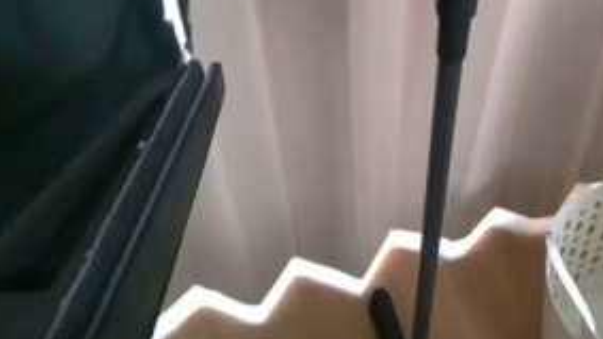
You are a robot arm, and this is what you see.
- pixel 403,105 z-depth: 1079 mm
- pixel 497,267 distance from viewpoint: 1302 mm
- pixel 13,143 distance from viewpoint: 409 mm
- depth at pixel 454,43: 560 mm
